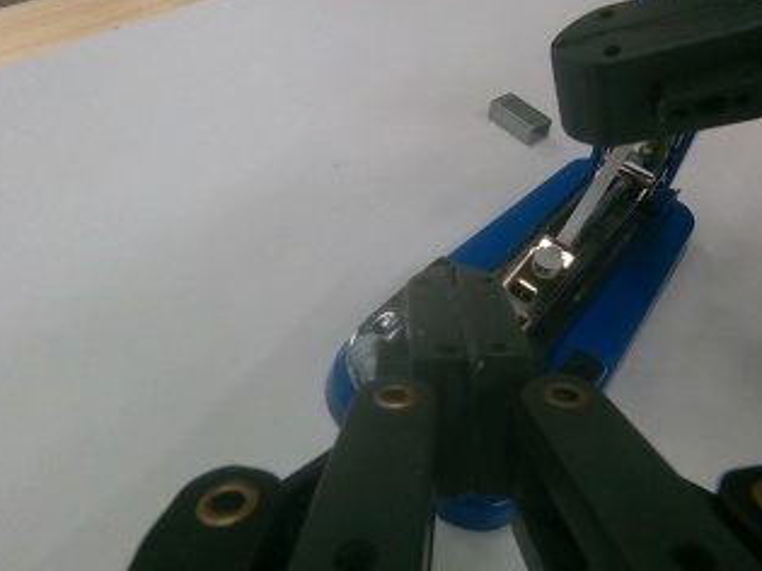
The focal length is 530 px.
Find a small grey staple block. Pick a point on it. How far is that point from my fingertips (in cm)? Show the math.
Where the fingertips would meet: pixel (444, 315), depth ≈ 11.4 cm
Small grey staple block: pixel (518, 117), depth ≈ 21.3 cm
Ahead = object depth − fingertip depth = 21.3 − 11.4 = 9.9 cm
Right of the fingertips ≈ 3.9 cm
Down from the fingertips ≈ -7.4 cm
Straight-line distance = √(ahead² + right² + down²) = √(9.9² + 3.9² + (-7.4)²) = 13.0 cm
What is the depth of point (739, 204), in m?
0.20
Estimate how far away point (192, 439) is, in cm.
12.4
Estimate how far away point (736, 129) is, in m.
0.24
